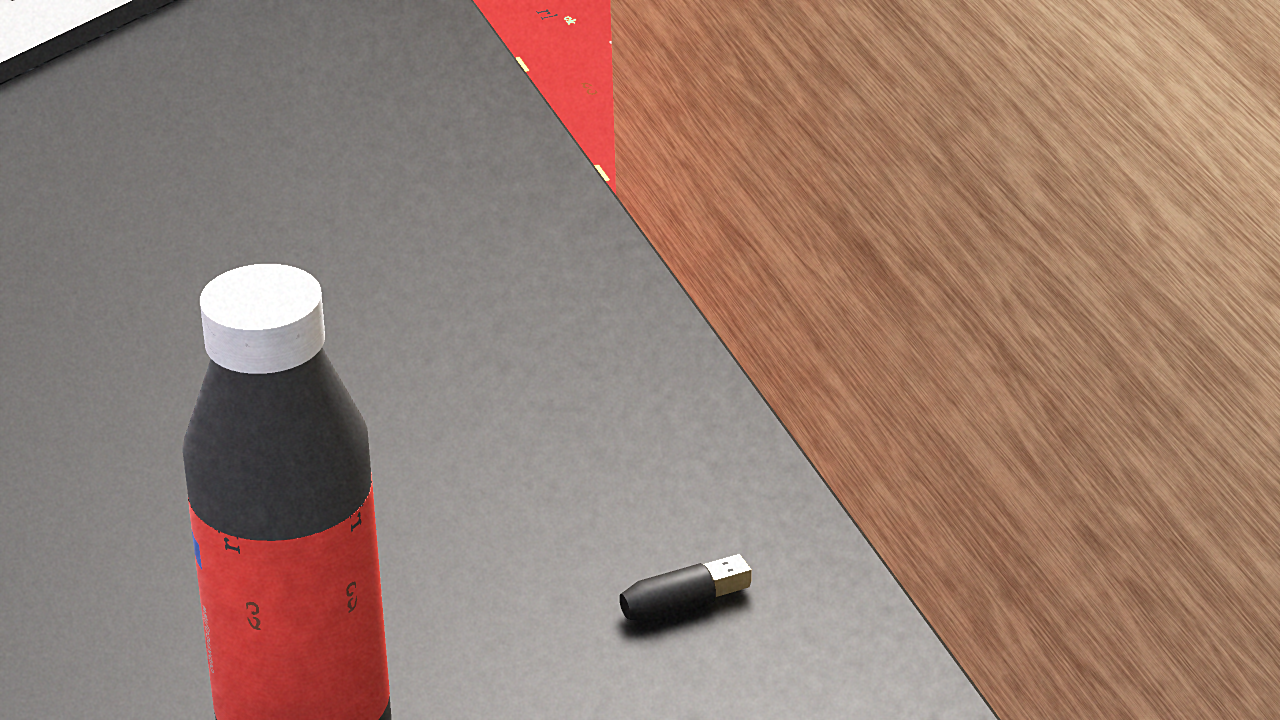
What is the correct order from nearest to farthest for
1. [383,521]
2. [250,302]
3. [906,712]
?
[250,302] < [906,712] < [383,521]

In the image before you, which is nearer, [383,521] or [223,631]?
[223,631]

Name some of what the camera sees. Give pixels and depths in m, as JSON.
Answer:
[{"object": "plug", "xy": [684, 588], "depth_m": 0.924}]

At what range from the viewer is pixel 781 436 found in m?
1.001

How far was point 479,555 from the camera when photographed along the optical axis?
955 millimetres

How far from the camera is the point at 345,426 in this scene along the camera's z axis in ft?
2.695

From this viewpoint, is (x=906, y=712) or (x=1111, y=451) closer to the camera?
(x=906, y=712)

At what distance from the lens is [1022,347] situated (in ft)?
4.641

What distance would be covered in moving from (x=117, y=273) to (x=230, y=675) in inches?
10.54

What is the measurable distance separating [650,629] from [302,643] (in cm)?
12.3

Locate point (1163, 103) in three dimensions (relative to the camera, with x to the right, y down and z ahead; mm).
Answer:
(199, -97, 1237)

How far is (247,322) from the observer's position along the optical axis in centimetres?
79.8

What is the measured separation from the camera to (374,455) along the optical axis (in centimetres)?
99.8

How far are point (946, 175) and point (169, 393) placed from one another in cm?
52.0

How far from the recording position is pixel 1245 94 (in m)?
1.174

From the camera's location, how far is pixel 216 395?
2.665 ft

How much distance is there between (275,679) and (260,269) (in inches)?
4.30

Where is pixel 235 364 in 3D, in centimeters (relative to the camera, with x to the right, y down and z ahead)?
(-10.0, 0.1, 80.3)
